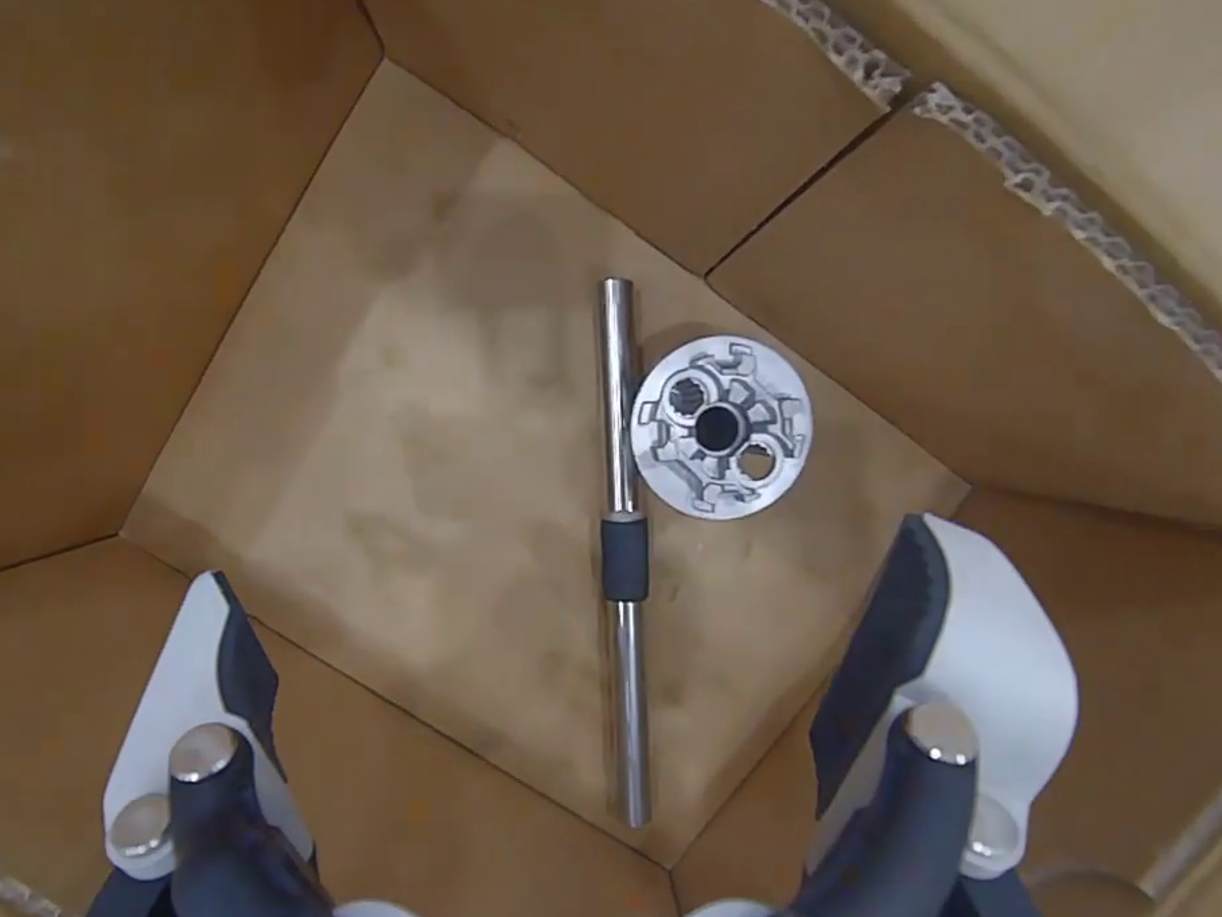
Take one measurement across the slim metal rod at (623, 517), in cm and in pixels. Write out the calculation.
True size ≈ 22.9 cm
Opposite edges: (617, 277), (631, 827)
Size in pixels = √((631 − 617)² + (827 − 277)²) = 550 px
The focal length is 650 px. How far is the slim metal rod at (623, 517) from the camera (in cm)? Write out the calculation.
Distance = focal length × true size ÷ size in pixels = 650 × 22.9 ÷ 550 = 27.1 cm
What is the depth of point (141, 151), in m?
0.169
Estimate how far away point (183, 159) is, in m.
0.185
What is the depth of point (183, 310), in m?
0.226
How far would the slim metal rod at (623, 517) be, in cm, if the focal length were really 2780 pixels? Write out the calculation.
Distance = focal length × true size ÷ size in pixels = 2780 × 22.9 ÷ 550 = 115.7 cm
